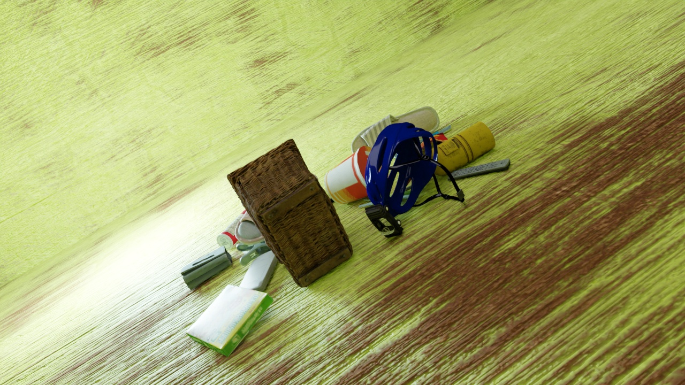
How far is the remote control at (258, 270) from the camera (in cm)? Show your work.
Edges: (271, 250), (252, 289)
True size across the line of sight ≈ 9.8 cm
Size in pixels = sqrt((271 - 252)^2 + (289 - 250)^2) = 43 px
Focal length ≈ 490 px
Distance = focal length * true size / size in pixels = 490 * 9.8 / 43 = 111.7 cm
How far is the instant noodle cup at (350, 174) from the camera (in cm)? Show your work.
Edges: (358, 148), (358, 200)
True size across the line of sight ≈ 13.0 cm
Size in pixels = 200 - 148 = 52 px
Distance = focal length * true size / size in pixels = 490 * 13.0 / 52 = 122.5 cm
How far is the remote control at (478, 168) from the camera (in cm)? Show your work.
Edges: (452, 176), (510, 163)
True size across the line of sight ≈ 12.4 cm
Size in pixels = sqrt((510 - 452)^2 + (176 - 163)^2) = 59 px
Distance = focal length * true size / size in pixels = 490 * 12.4 / 59 = 103.0 cm
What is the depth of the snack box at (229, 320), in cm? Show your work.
Edges: (255, 290), (207, 346)
True size across the line of sight ≈ 14.6 cm
Size in pixels = sqrt((255 - 207)^2 + (346 - 290)^2) = 74 px
Distance = focal length * true size / size in pixels = 490 * 14.6 / 74 = 96.7 cm
